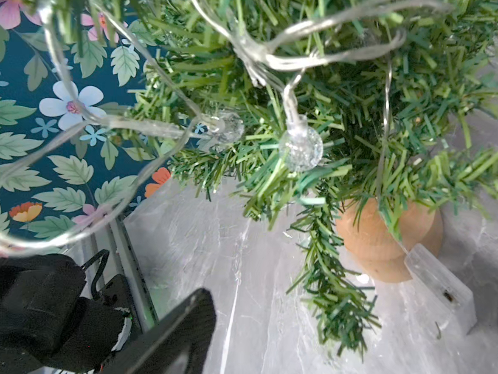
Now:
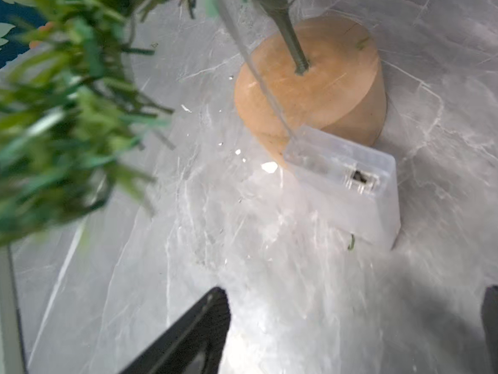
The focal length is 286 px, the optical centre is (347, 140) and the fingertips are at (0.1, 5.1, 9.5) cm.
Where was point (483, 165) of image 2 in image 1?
out of view
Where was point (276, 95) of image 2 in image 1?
[368, 227]
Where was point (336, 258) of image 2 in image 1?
[430, 349]
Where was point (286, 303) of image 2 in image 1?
out of view
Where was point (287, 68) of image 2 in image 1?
[371, 207]
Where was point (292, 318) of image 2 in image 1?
out of view
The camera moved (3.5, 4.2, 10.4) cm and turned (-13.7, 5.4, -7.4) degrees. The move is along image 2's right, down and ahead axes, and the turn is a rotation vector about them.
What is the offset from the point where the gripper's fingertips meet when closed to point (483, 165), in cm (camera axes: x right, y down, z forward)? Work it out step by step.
Same point in image 1: out of view, so can't triangulate
Depth: about 18.9 cm
Right of the camera: about 9.0 cm
Down from the camera: about 1.5 cm
Offset = (right, down, depth) - fingertips = (9.0, 1.5, 18.9) - (0.1, 5.1, 9.5) = (8.9, -3.6, 9.4) cm
Between the fingers? no
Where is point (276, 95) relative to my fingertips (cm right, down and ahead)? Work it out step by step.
Same point in image 1: (368, 227)
Lens distortion: small, but non-square pixels can throw off triangulation
Depth: about 19.8 cm
Right of the camera: about -4.9 cm
Down from the camera: about -2.9 cm
Offset = (right, down, depth) - fingertips = (-4.9, -2.9, 19.8) - (0.1, 5.1, 9.5) = (-5.0, -8.0, 10.3) cm
Between the fingers? no
